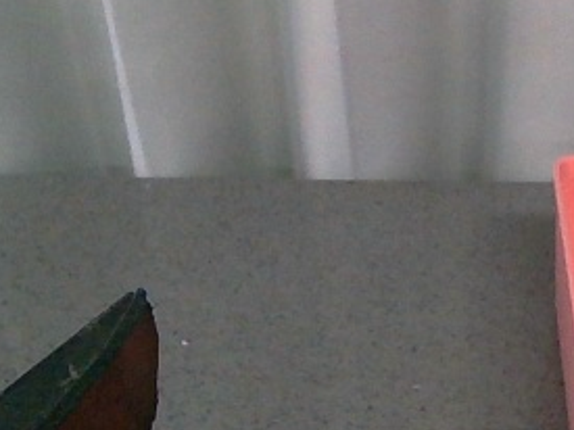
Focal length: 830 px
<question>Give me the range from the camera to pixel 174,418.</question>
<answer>0.481 meters</answer>
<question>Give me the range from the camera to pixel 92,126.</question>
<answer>0.727 meters</answer>
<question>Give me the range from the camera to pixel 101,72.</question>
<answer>0.671 meters</answer>
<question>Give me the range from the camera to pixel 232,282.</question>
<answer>0.571 meters</answer>
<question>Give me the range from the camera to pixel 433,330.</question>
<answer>0.510 meters</answer>
